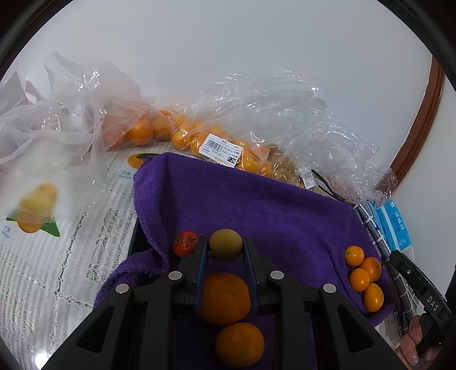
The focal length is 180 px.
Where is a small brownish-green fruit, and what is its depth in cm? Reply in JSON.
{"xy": [226, 245], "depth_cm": 10.8}
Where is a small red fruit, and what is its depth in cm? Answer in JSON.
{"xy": [185, 243], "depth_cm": 12.7}
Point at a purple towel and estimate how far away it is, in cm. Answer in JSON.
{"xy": [256, 205], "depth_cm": 21.4}
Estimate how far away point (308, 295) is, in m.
0.065
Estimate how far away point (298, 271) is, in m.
0.166
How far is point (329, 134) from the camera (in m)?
0.315
